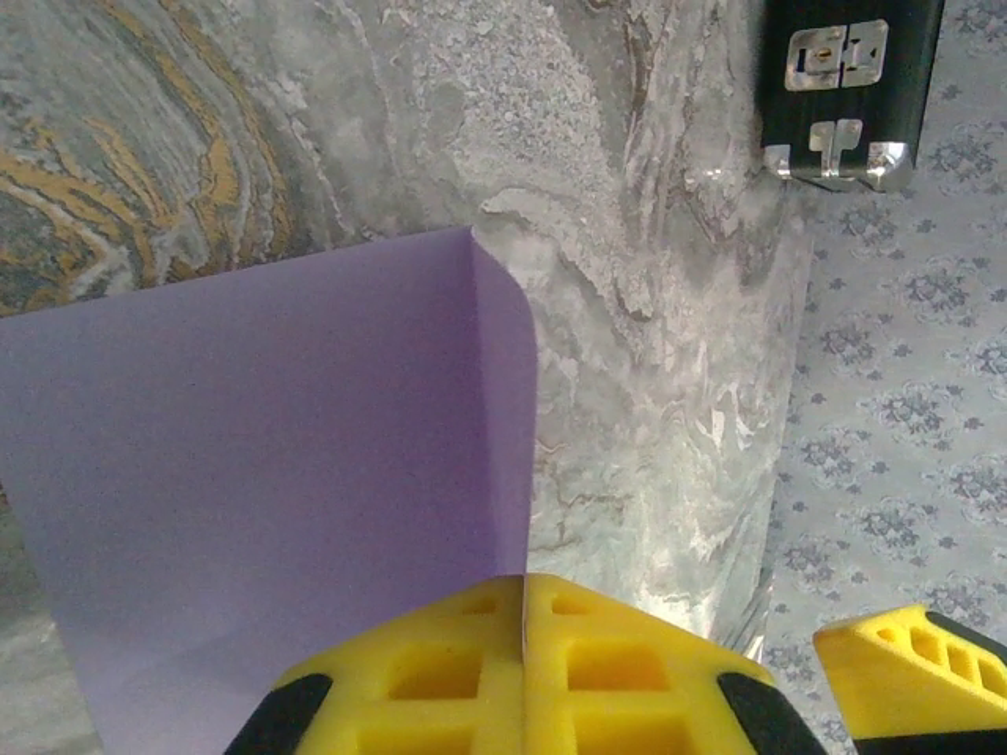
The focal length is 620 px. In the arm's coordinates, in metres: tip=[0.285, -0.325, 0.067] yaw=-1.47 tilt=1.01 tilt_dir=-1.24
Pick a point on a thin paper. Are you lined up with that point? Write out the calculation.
Thin paper: at (268, 472)
Spot straight below the gripper: (307, 526)
Gap right in the picture ≈ -0.008 m
Gap up in the picture ≈ 0.014 m
Picture right, in the arm's axes = (cos(yaw), sin(yaw)) = (cos(-1.47), sin(-1.47)) = (0.101, -0.995)
Picture up, in the arm's axes = (-sin(yaw), cos(yaw)) = (0.995, 0.101)
Move = gap right * picture right + gap up * picture up = -0.008 * (0.101, -0.995) + 0.014 * (0.995, 0.101) = (0.013, 0.009) m
New position = tip + move = (0.285, -0.325) + (0.013, 0.009) = (0.298, -0.316) m
Distance to move = sqrt(0.013^2 + 0.009^2) = 0.016 m
Lined up (within 0.02 m)? 0.016 < 0.02, so yes
